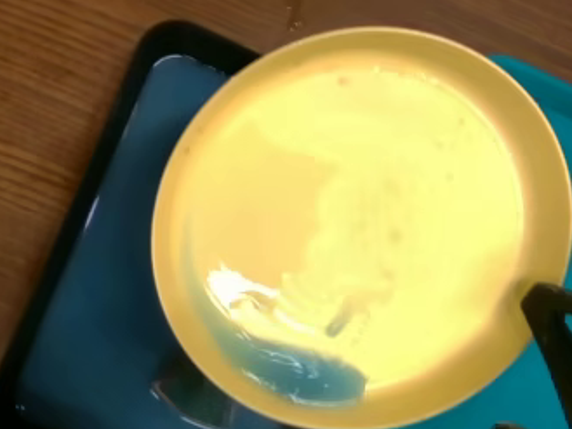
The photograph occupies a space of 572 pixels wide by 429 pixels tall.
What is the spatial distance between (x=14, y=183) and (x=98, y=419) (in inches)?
6.30

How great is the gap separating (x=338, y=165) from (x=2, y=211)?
222 mm

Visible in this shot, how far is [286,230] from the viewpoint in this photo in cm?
24.7

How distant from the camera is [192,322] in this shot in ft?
0.76

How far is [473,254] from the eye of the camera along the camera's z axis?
0.27 metres

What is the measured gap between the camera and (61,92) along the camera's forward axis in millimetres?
354

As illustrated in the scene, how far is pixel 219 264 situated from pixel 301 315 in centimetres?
4.5

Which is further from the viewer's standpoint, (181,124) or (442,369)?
(181,124)

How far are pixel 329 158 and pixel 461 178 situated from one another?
6.0cm

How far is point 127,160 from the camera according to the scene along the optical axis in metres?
0.36

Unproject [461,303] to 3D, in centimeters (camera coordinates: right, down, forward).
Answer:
(8.0, 4.2, 27.3)

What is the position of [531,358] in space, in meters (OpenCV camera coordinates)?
(0.167, 0.100, 0.410)

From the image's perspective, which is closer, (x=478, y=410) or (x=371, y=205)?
(x=371, y=205)

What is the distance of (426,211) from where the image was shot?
26.1 cm

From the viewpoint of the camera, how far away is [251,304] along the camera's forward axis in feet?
0.82

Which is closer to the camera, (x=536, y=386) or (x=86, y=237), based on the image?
(x=86, y=237)

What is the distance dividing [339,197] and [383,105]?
0.04 m

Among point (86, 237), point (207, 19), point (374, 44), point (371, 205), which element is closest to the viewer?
point (374, 44)

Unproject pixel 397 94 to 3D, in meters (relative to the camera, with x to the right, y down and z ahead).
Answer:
(0.044, -0.049, 0.244)

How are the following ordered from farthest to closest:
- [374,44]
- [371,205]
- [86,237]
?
[86,237] > [371,205] > [374,44]

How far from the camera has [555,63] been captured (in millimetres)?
436

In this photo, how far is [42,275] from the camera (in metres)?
0.33

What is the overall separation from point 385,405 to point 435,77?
0.479 ft
